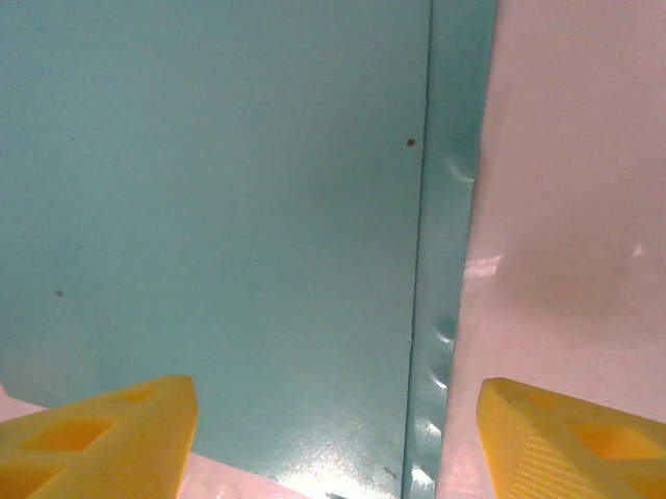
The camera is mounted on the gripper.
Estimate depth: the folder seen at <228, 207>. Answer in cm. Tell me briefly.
The depth is 12.3cm.
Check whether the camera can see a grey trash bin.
No.
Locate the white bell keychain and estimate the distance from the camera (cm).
I can't find the white bell keychain in this picture.
